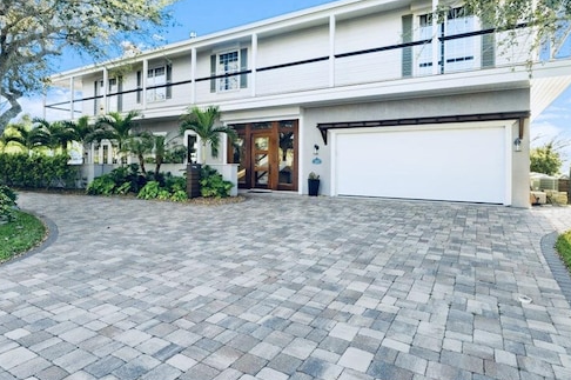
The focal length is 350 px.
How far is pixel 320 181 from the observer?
1242 cm

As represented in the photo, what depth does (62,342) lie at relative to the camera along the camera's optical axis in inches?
106

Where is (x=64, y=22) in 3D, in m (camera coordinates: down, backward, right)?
(-3.91, -7.93, -5.19)

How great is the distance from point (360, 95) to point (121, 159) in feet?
39.9

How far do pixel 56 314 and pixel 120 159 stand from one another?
15797 millimetres

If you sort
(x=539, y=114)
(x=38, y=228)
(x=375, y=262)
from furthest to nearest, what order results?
(x=539, y=114) → (x=38, y=228) → (x=375, y=262)

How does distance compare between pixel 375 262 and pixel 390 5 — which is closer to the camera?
pixel 375 262

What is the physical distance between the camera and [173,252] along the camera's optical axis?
5286mm

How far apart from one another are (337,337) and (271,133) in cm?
1090

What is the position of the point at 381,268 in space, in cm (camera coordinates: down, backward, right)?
(100, -465, 122)

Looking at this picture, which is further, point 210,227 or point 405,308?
point 210,227

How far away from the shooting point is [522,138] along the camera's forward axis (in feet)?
31.7

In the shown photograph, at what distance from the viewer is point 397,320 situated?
10.6ft

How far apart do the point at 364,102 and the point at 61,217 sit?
9.23m

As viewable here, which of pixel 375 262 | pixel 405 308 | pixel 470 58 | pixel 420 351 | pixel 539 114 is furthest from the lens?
pixel 539 114

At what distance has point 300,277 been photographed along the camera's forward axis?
431cm

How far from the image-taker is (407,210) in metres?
9.39

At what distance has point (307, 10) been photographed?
441 inches

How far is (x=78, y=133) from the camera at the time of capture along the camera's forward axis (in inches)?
546

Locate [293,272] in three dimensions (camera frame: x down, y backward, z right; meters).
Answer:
(1.02, -4.46, 0.09)

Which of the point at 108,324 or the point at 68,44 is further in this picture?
the point at 68,44

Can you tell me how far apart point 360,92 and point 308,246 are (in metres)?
6.40

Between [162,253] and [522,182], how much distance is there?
956cm
